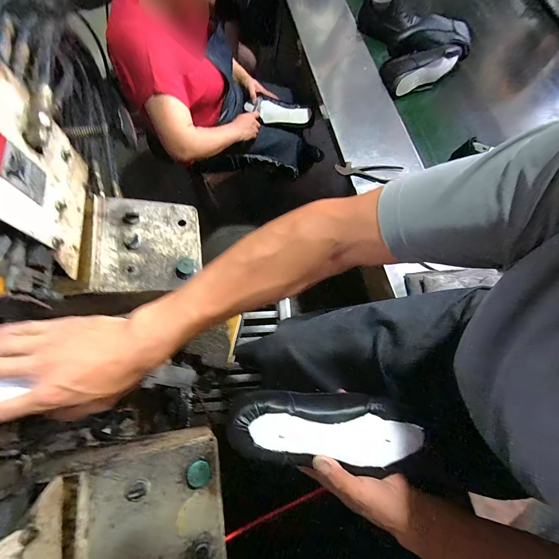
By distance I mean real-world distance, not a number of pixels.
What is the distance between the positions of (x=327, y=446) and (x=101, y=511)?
408 millimetres

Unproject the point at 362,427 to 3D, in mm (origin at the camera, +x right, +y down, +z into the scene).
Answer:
(107, 191, 357)

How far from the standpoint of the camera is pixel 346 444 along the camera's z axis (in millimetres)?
349

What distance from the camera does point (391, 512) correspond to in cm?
32.7

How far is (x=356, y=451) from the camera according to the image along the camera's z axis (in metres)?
0.349

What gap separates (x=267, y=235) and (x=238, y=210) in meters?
1.125

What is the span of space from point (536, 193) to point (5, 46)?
0.687 m

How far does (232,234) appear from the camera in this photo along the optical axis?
1457 millimetres

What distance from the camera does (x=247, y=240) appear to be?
28.3 cm

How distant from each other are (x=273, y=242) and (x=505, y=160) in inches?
7.58

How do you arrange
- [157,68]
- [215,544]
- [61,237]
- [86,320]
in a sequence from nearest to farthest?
[86,320], [61,237], [215,544], [157,68]

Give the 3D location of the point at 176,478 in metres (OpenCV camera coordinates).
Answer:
(-0.192, 0.370, 0.507)

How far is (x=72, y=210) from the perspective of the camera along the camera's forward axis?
423mm

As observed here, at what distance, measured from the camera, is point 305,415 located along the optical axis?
35.5cm

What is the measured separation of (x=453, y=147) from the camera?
118.0cm

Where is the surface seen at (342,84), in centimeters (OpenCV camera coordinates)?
(31.3, -97.7, 135.2)

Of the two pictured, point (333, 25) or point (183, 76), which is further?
point (333, 25)

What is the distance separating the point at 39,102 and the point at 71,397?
0.383 meters

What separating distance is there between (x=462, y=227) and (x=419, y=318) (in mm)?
359

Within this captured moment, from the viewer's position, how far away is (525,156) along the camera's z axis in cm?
19.2

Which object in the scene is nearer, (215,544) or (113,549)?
(113,549)

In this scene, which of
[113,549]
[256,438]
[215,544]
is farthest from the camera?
[215,544]

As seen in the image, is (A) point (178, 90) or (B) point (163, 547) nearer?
(B) point (163, 547)
